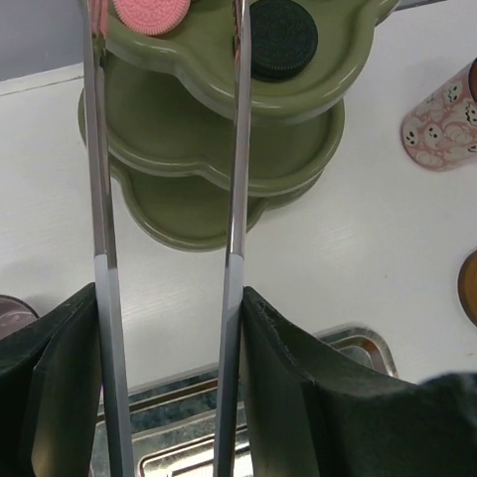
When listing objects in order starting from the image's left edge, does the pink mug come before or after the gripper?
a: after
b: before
a
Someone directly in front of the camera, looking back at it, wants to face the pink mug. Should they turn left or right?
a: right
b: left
b
